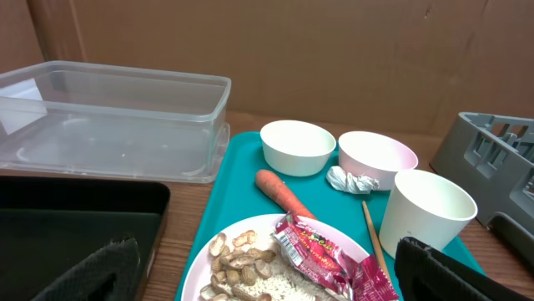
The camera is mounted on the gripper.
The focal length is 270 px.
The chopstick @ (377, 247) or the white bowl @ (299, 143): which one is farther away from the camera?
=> The white bowl is further away.
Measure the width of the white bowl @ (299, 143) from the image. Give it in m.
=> I'd say 0.112 m.
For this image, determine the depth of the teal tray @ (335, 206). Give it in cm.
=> It's roughly 36.6 cm from the lens.
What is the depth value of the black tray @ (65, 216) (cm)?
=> The camera is 30.4 cm from the black tray @ (65, 216).
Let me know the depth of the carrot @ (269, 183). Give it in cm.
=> Roughly 35.6 cm from the viewpoint.
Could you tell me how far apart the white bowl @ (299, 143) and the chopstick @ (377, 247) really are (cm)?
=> Approximately 21.5 cm.
